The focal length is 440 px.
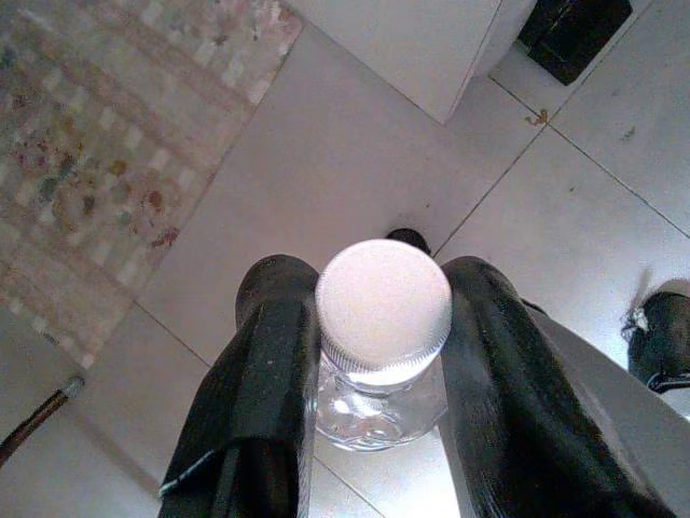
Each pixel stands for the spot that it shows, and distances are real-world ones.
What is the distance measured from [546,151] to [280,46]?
0.396 metres

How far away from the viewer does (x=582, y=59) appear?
0.548 m

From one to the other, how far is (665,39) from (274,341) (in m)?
0.710

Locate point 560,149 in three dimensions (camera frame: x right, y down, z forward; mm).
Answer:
(285, -144, 583)

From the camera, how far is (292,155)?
634 millimetres

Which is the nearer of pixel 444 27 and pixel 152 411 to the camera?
pixel 444 27

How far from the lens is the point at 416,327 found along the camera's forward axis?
0.276 feet

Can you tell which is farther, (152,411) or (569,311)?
(152,411)

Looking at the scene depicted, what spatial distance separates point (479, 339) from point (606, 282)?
2.010 feet

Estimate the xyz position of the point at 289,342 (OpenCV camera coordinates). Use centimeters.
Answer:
(-0.9, 1.3, 6.8)

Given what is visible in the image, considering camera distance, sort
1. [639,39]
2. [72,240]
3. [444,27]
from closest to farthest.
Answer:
[444,27]
[639,39]
[72,240]

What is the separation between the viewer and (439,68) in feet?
1.373

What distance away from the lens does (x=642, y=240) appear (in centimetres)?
58.0

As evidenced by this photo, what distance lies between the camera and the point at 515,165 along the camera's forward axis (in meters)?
0.591

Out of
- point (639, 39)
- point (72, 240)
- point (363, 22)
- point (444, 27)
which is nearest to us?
point (444, 27)

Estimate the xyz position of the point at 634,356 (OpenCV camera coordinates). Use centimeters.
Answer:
(38.8, 13.5, 58.6)

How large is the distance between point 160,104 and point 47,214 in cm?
25.9

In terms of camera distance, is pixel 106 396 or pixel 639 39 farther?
pixel 106 396

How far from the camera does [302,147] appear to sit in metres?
0.630

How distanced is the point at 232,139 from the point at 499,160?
383mm

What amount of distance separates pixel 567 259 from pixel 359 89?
0.370m

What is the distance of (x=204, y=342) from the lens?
2.244 ft

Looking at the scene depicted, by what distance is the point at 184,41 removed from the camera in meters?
0.640
